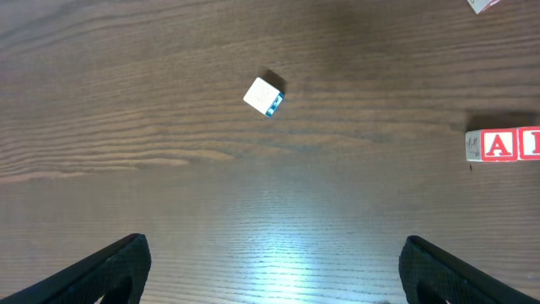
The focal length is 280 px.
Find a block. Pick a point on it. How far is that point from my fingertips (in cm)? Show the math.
Where the fingertips would meet: at (269, 249), depth ≈ 9.5 cm
Block: at (263, 97), depth ≈ 29.7 cm
Forward = object depth - fingertip depth = 29.7 - 9.5 = 20.2 cm
Right of the fingertips ≈ -0.8 cm
Down from the fingertips ≈ -9.3 cm
Distance = √(forward² + right² + down²) = √(20.2² + (-0.8)² + (-9.3)²) = 22.3 cm
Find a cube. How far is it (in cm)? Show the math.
Location: (527, 143)
Edges: (529, 127), (529, 160)
Size in pixels = 160 - 127 = 33 px
Actual size ≈ 3.0 cm
Depth = focal length × actual size / size in pixels = 280 × 3.0 / 33 = 25.5 cm
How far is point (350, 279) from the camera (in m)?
0.306
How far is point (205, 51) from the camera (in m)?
0.344
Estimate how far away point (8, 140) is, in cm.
41.3
